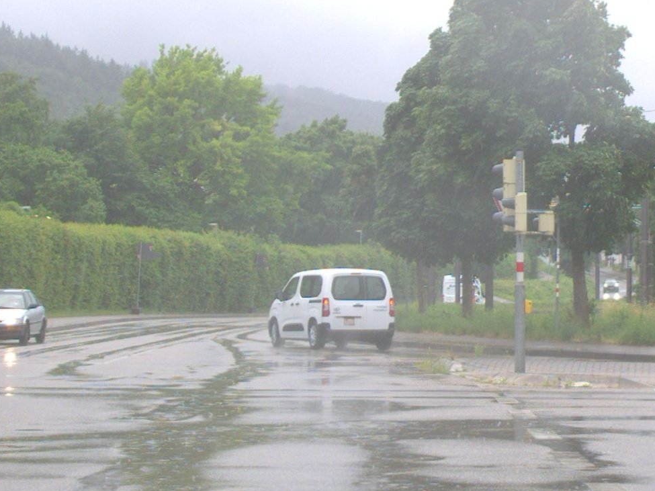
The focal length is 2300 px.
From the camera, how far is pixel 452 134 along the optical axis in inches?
2103

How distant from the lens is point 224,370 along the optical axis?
35.6 metres

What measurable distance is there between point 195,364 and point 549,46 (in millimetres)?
17549

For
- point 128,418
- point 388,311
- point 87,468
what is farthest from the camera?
point 388,311

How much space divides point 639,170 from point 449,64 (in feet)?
41.9

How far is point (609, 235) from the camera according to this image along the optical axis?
53640 mm

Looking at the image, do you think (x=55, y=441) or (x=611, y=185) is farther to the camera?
(x=611, y=185)

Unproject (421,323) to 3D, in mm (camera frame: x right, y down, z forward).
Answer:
(2544, 2092, 62264)

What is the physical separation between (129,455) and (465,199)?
118 ft

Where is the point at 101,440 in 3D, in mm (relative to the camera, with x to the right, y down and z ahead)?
(-2004, 1718, 20355)

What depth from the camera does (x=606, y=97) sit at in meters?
52.8

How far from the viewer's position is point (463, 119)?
173 ft

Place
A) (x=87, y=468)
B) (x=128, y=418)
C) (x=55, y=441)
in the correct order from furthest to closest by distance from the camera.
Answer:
(x=128, y=418)
(x=55, y=441)
(x=87, y=468)

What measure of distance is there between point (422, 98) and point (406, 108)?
0.79 metres

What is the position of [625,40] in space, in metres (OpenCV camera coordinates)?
(6.92, -4.73, 53.41)

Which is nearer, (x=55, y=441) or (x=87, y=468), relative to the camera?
(x=87, y=468)

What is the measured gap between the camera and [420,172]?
63.8 metres

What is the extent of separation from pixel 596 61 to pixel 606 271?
5.52 metres

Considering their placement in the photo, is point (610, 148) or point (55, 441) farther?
point (610, 148)

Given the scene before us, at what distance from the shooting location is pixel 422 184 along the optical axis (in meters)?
64.2

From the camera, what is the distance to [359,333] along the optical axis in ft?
164

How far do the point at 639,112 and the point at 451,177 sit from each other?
5.24m

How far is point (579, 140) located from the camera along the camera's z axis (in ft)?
173
